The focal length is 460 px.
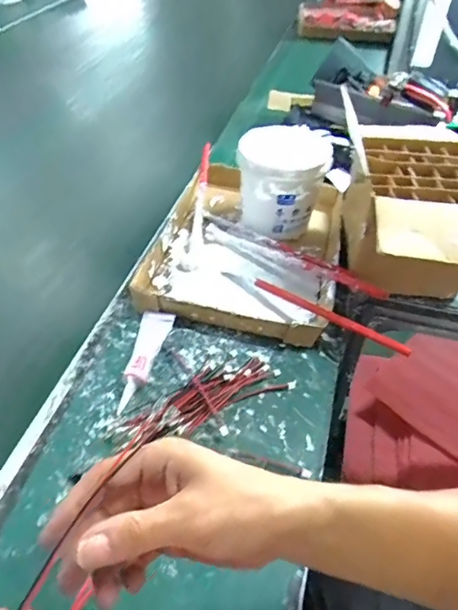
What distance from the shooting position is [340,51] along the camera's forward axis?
891 mm

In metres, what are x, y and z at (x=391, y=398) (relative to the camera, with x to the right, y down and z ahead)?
(0.352, 0.202, 1.005)

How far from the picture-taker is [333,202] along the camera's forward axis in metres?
0.75

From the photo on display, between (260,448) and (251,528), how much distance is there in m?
0.20

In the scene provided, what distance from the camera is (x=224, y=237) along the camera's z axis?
656 millimetres

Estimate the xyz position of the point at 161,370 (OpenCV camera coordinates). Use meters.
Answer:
(-0.075, 0.072, 0.511)

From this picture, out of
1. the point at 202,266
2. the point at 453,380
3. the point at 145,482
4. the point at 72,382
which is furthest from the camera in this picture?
the point at 453,380

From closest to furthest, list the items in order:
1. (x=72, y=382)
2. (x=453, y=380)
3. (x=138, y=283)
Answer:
(x=72, y=382) → (x=138, y=283) → (x=453, y=380)

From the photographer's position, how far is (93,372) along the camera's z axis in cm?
51.1

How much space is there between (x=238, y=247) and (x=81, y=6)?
6.195 feet

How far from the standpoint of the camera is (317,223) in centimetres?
74.8

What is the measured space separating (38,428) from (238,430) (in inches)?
8.03

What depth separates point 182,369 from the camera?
51.4cm

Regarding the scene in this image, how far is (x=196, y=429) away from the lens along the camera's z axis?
0.46 metres

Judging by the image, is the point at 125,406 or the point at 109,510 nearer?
the point at 109,510

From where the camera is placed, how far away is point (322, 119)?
0.89 m

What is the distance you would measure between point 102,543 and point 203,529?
0.170ft

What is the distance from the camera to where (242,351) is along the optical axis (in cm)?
53.8

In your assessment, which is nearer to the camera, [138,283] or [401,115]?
[138,283]

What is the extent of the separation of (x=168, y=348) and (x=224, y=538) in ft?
0.98

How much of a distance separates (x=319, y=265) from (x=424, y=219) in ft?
0.48

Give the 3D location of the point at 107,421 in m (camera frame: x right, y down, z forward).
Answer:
(-0.122, 0.117, 0.465)

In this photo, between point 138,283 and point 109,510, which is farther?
point 138,283
